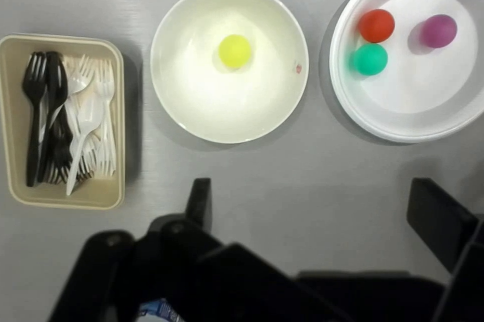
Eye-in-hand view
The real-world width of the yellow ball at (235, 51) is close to 4 centimeters.
